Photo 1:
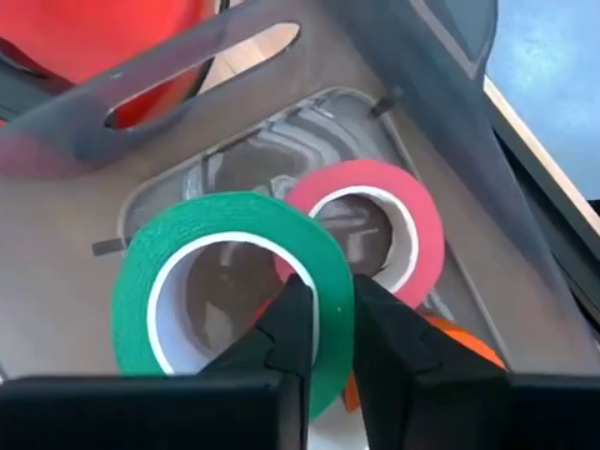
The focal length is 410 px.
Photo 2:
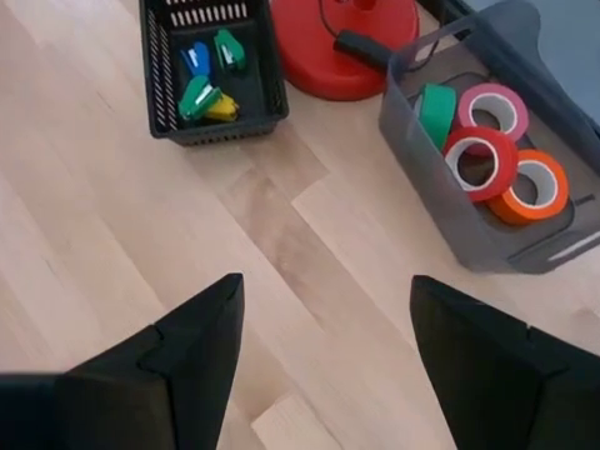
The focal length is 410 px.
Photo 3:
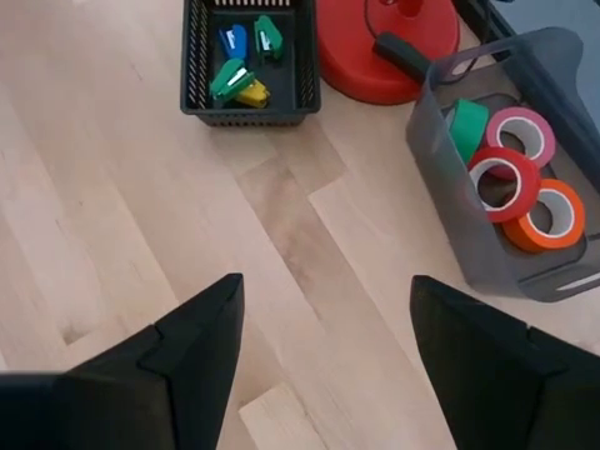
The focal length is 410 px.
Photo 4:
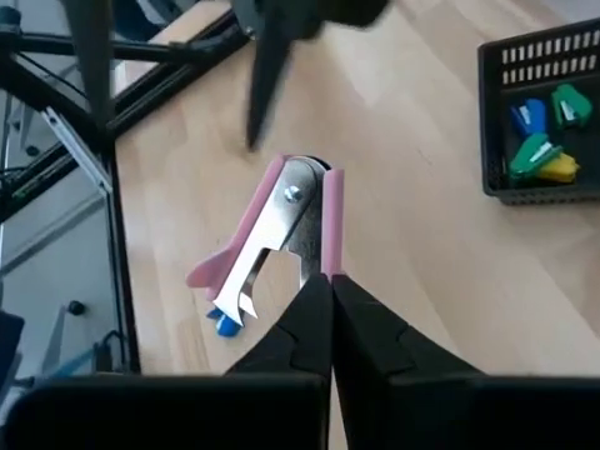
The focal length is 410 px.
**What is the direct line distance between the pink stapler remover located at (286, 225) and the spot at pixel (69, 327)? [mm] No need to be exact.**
1914 mm

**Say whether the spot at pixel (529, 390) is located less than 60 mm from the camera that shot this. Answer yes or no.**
Yes

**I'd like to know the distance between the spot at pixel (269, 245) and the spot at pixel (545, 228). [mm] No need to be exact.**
302 mm

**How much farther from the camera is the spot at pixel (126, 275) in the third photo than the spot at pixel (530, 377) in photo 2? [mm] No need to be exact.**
280 mm

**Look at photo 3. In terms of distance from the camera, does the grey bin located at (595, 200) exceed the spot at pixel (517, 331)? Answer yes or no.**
Yes

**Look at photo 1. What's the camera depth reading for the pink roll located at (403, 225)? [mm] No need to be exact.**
150 mm

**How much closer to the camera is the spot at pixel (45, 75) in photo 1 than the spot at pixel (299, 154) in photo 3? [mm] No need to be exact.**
259 mm

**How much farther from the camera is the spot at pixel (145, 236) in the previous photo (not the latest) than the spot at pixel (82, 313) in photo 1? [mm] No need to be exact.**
184 mm

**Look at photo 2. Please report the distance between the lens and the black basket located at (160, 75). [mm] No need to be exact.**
356 mm

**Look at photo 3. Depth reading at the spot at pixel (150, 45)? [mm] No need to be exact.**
392 mm

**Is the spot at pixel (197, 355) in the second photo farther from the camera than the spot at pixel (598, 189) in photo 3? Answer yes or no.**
No

